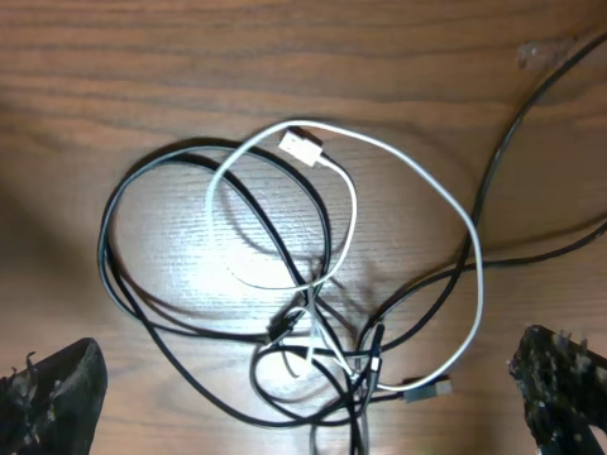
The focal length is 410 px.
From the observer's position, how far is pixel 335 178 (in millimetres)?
278

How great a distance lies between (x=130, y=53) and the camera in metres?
0.247

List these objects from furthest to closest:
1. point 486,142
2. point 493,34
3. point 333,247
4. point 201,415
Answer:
point 201,415, point 333,247, point 486,142, point 493,34

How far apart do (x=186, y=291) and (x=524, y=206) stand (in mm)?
252

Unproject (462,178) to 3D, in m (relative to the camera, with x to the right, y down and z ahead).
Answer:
(0.107, -0.033, 0.277)

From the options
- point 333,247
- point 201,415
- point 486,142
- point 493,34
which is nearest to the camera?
point 493,34

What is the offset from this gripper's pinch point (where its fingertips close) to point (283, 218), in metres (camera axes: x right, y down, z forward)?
(-0.012, -0.041, 0.194)

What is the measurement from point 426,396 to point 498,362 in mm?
66

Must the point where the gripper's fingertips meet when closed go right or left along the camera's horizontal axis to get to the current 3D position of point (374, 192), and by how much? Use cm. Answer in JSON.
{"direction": "right", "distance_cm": 5.0}

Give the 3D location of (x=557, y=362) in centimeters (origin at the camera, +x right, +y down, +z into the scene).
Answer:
(4.7, 2.5, 7.6)

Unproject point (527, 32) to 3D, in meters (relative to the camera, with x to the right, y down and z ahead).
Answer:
(0.132, -0.115, 0.240)

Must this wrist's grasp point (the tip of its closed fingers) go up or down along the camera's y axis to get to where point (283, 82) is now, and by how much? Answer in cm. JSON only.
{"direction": "up", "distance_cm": 12.4}

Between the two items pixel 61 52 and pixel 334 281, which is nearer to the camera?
pixel 61 52

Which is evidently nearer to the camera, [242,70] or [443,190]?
[242,70]

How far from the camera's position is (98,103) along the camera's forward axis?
0.849ft

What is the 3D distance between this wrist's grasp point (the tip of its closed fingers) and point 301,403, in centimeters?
29.0

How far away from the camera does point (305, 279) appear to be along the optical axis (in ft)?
1.014

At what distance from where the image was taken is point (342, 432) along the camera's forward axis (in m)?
0.372

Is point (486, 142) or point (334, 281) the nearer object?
point (486, 142)

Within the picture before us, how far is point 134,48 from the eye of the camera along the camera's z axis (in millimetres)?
246

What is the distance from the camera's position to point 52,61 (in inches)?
9.80

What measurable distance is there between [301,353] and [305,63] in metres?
0.220

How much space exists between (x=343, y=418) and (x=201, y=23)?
0.332 metres

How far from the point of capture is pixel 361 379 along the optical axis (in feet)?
1.124

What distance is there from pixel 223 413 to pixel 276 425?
0.160 ft

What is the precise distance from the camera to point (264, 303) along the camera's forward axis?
31.8cm

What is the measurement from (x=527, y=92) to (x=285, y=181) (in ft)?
0.532
